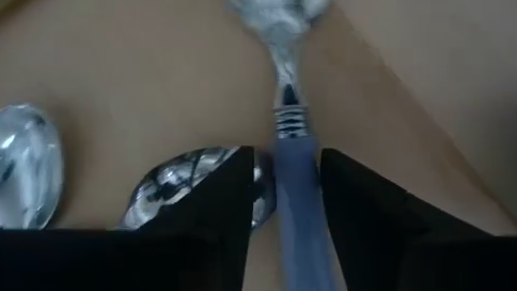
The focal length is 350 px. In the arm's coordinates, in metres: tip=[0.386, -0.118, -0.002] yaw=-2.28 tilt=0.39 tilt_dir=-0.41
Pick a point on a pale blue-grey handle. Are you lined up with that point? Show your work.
Pale blue-grey handle: at (301, 200)
Where the gripper would land: (293, 167)
Error right in the image ≈ 0.003 m
Error up in the image ≈ -0.008 m
Image right, in the arm's axes = (cos(yaw), sin(yaw)) = (cos(-2.28), sin(-2.28)) = (-0.651, -0.759)
Image up, in the arm's axes = (-sin(yaw), cos(yaw)) = (0.759, -0.651)
Move = error right × image right + error up × image up = 0.003 × (-0.651, -0.759) + (-0.008) × (0.759, -0.651) = (-0.008, 0.003) m
Target = tip + move = (0.386, -0.118) + (-0.008, 0.003) = (0.378, -0.115) m
Length of the move = √((-0.008)² + 0.003²) = 0.009 m
Lined up (within 0.02 m)? 0.009 < 0.02, so yes
